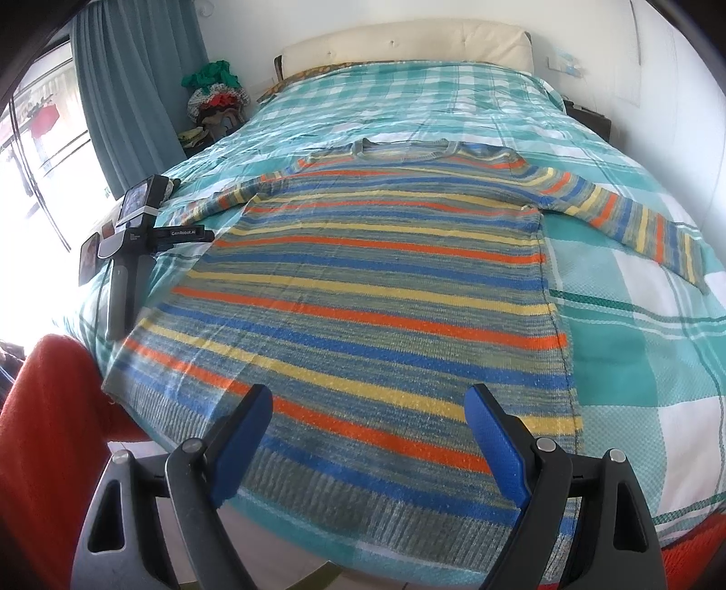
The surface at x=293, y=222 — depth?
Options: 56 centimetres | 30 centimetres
30 centimetres

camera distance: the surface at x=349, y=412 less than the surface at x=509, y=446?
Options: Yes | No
No

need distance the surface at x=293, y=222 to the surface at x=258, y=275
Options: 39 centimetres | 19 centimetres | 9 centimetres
9 centimetres

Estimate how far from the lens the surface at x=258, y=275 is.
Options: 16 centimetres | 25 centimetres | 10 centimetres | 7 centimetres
25 centimetres

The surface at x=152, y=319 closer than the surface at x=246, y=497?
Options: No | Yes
No

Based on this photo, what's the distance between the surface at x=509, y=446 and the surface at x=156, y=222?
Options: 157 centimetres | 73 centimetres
73 centimetres

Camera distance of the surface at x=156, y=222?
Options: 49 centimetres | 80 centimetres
49 centimetres

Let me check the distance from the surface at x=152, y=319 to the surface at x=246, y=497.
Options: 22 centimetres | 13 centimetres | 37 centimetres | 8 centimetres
22 centimetres

